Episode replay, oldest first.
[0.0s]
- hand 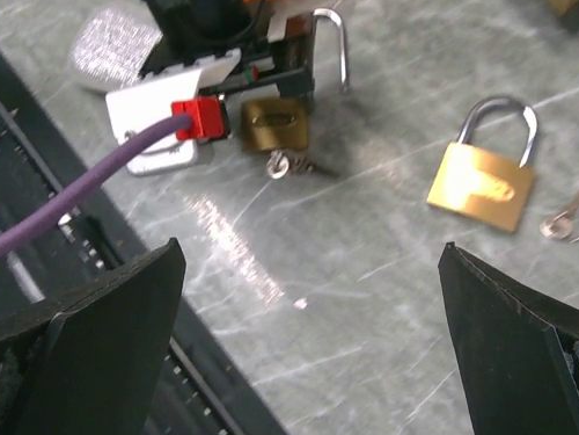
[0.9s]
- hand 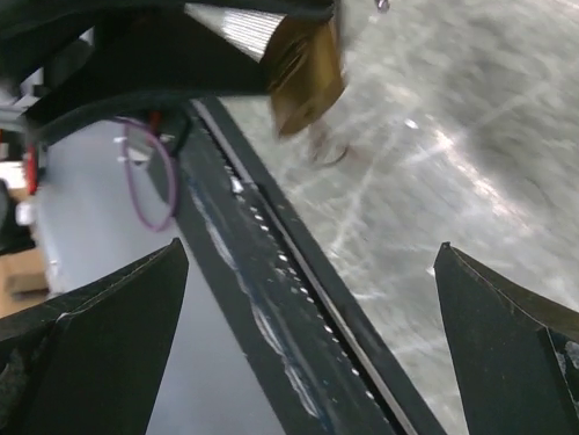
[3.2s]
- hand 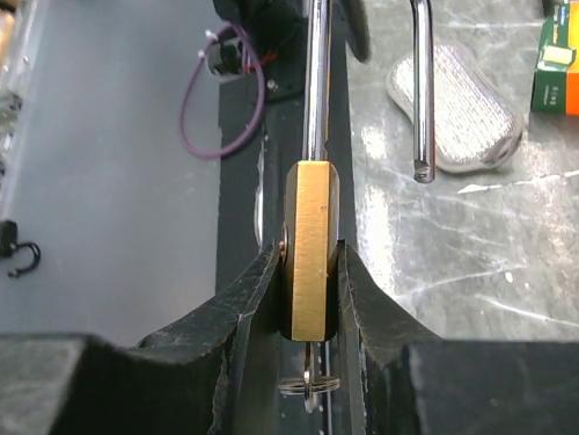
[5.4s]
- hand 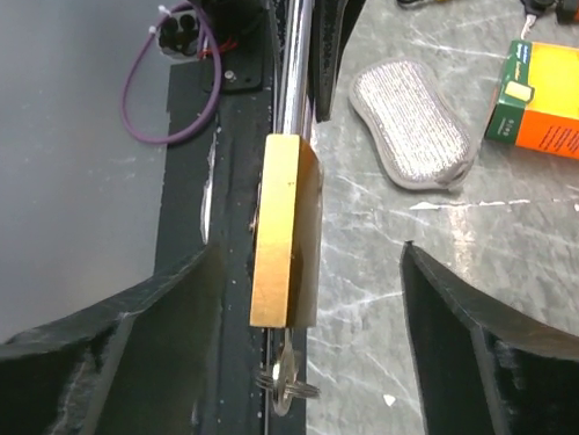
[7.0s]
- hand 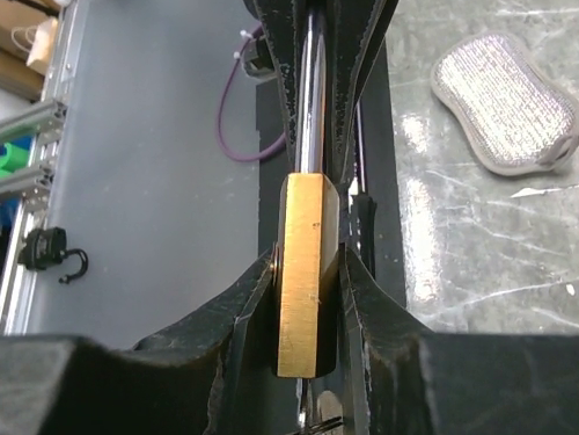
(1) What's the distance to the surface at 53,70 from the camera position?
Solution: 83.1 cm
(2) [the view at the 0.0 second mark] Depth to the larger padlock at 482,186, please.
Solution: 32.6 cm
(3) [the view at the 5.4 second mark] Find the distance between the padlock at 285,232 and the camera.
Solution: 10.5 cm
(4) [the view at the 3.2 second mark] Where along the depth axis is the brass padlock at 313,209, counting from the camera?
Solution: 11.8 cm
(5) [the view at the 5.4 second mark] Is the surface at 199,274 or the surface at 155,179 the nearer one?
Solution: the surface at 199,274
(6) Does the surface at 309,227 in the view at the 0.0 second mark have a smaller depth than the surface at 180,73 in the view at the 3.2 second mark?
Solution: yes
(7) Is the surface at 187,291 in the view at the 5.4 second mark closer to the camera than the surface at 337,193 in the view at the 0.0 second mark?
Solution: yes
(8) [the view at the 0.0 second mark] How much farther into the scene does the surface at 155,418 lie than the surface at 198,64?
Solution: 12.1 cm
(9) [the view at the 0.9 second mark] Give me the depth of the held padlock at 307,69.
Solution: 19.8 cm
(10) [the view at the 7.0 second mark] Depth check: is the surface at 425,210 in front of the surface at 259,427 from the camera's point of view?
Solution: no
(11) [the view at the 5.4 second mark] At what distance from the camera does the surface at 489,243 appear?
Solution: 40.8 cm
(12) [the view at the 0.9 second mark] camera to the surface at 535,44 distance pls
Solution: 25.7 cm
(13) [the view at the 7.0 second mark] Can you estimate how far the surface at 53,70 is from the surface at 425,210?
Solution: 73.0 cm
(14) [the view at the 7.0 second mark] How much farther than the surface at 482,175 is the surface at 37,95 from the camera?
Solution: 185.9 cm
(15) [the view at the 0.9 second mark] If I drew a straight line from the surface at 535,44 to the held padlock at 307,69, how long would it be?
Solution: 15.6 cm
